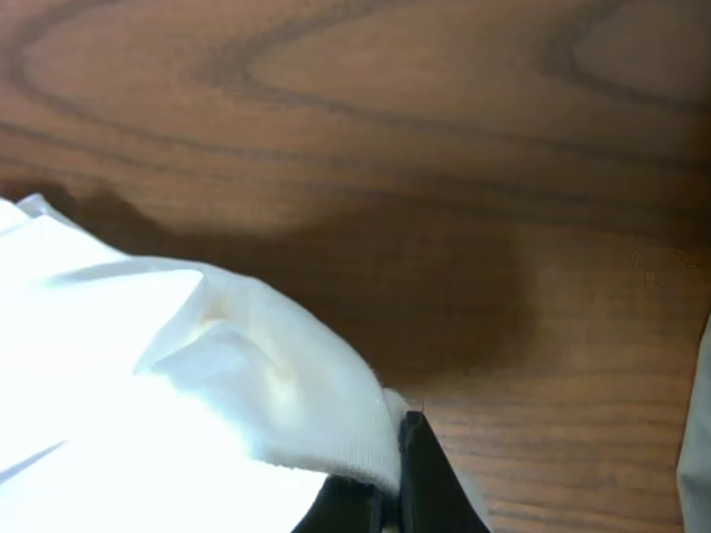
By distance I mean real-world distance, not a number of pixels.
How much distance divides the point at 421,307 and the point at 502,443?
58 mm

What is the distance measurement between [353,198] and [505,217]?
5.9 centimetres

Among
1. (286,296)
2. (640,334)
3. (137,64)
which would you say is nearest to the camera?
(640,334)

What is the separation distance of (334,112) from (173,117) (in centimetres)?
7.0

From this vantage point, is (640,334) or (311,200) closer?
(640,334)

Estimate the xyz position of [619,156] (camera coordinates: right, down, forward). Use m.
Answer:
(0.097, -0.040, 0.178)

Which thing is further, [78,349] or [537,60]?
[78,349]

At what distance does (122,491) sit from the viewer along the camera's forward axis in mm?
208

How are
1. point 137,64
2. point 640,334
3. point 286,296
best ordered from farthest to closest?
point 137,64 > point 286,296 > point 640,334

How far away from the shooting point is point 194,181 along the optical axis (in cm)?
21.6

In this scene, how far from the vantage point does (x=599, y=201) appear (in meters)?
0.179

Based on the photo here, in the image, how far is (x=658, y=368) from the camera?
0.562 feet

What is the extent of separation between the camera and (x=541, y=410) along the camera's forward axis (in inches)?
7.06

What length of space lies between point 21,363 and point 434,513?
0.217m

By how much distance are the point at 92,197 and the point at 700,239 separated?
0.243m

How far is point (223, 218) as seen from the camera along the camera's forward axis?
212 millimetres

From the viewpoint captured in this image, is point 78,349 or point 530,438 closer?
point 530,438

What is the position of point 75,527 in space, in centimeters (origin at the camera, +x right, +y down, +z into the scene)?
(-11.4, 10.7, 21.4)

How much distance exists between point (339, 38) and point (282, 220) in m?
0.077

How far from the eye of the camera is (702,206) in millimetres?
171

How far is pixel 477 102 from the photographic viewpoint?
0.191 m

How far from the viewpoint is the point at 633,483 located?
17.1 centimetres

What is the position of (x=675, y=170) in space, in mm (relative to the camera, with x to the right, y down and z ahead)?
(116, -35, 174)
